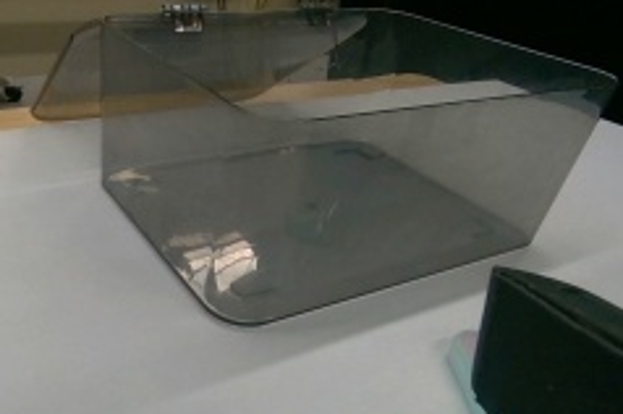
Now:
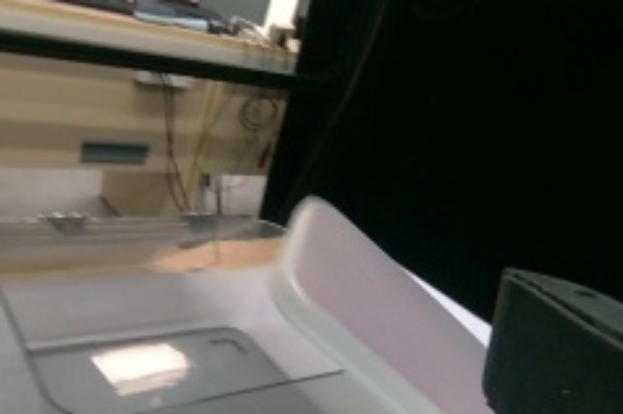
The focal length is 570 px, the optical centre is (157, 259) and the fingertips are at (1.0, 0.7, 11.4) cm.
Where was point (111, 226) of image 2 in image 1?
[230, 20]
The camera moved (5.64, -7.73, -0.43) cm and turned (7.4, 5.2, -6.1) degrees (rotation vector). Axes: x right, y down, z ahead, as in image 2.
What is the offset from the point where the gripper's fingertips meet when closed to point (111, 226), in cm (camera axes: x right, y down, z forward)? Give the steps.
In image 1: (230, 20)
Lens distortion: small
With the camera's turn undone = (230, 20) rotated by (-7.4, -5.2, 6.1) degrees = (196, 110)
Disparity in y = 110 − 226 = -116 px
Pixels from centre = 110 − 259 = -149 px
Depth = (focal length × move down − pixels from centre × move ahead) / disparity = (570 × (-7.73) − (-149) × (-0.43)) / (-116) = (-4406.1 − 64.07) / (-116) = -4470.17 / (-116) = 38.5 cm
Right of the camera = (x − centre x) × depth / focal length = (111 − 157) × 38.5 / 570 = -3.1 cm
Down from the camera = (y − centre y) × depth / focal length = (226 − 259) × 38.5 / 570 = -2.2 cm
From the fingertips = (right, down, depth) − fingertips = (-3.1, -2.2, 38.5) − (1.0, 0.7, 11.4) = (-4.1, -2.9, 27.1) cm
Between the fingers? no
